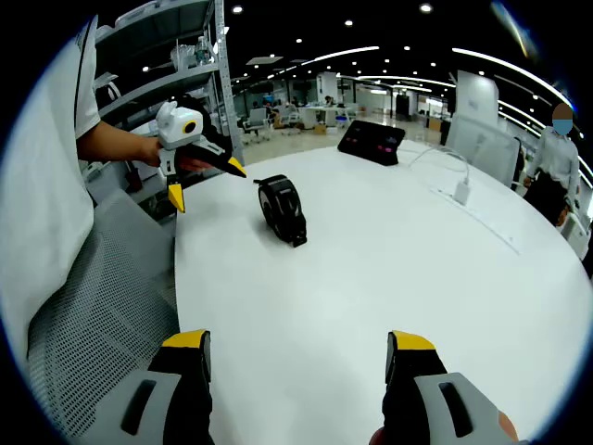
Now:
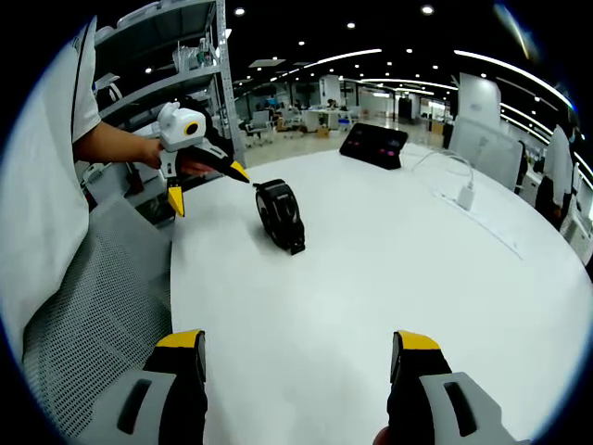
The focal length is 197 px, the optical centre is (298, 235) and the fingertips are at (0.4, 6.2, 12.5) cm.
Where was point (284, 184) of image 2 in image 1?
[286, 179]
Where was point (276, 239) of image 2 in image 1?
[279, 232]
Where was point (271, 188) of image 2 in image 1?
[273, 183]
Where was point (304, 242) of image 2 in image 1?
[305, 235]
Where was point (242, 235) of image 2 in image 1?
[244, 229]
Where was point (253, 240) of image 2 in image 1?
[256, 234]
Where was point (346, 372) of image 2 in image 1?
[345, 371]
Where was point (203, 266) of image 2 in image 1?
[204, 262]
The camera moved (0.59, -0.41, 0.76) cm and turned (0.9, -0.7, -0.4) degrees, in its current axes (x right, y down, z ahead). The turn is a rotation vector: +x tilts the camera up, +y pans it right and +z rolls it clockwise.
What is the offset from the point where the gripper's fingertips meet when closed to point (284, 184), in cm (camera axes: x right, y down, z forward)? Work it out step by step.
In image 1: (286, 179)
Lens distortion: small
Corrected for the turn = (286, 179) rotated by (-0.9, 0.7, 0.4) degrees = (289, 182)
Shift in x = 289 − 284 = 5 px, too small to triangulate
Estimated depth ≈ 27.6 cm
Right of the camera ≈ -2.0 cm
Down from the camera ≈ -7.5 cm
Offset = (right, down, depth) − fingertips = (-2.0, -7.5, 27.6) − (0.4, 6.2, 12.5) = (-2.4, -13.7, 15.1) cm
Between the fingers? no
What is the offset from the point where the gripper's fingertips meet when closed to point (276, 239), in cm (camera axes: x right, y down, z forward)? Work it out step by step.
In image 1: (279, 232)
Lens distortion: small
Corrected for the turn = (279, 232) rotated by (-0.9, 0.7, 0.4) degrees = (281, 235)
Shift in x = 281 − 276 = 5 px, too small to triangulate
Estimated depth ≈ 28.9 cm
Right of the camera = (x − centre x) × depth / focal length = (276 − 298) × 28.9 / 197 = -3.2 cm
Down from the camera = (y − centre y) × depth / focal length = (239 − 235) × 28.9 / 197 = 0.6 cm
Offset = (right, down, depth) − fingertips = (-3.2, 0.6, 28.9) − (0.4, 6.2, 12.5) = (-3.6, -5.6, 16.4) cm
Between the fingers? no
